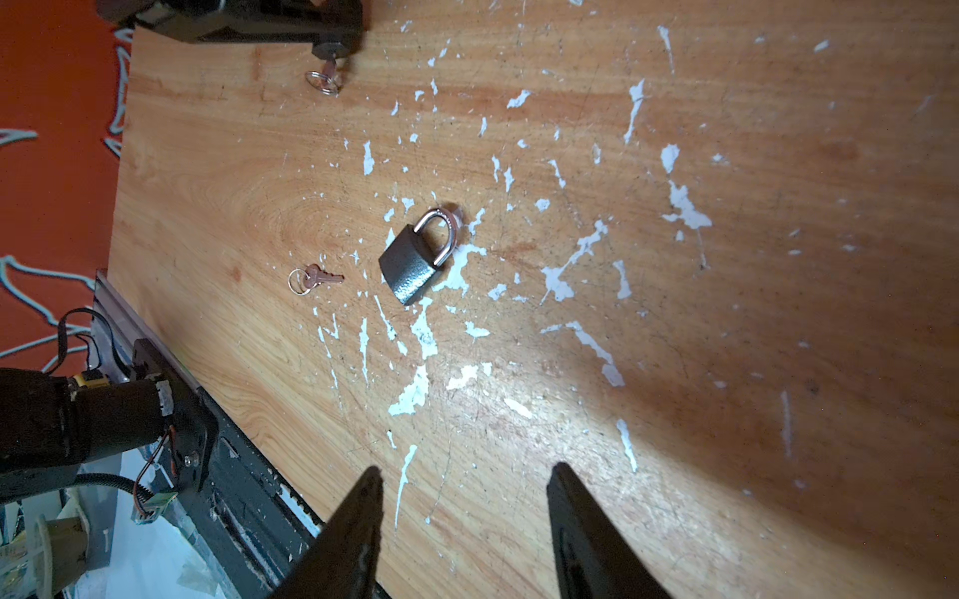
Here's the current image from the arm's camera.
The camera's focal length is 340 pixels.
[request] Determine the physical width of the small padlock at (411, 265).
Options: 2.9 cm | 13.8 cm | 6.4 cm
[reply] 2.9 cm
[request] How long is it, the small padlock at (411, 265)?
Options: 10.1 cm | 2.6 cm | 1.3 cm | 5.1 cm
[reply] 5.1 cm
